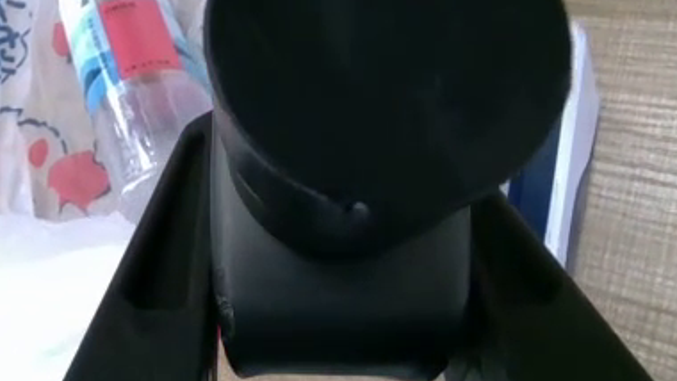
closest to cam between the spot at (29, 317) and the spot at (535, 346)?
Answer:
The spot at (535, 346).
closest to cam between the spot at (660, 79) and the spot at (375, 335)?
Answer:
The spot at (375, 335).
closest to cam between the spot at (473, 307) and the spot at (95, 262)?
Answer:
The spot at (473, 307).
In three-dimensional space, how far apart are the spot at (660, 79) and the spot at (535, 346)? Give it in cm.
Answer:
16 centimetres.
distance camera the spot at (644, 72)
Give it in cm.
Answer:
21 centimetres.
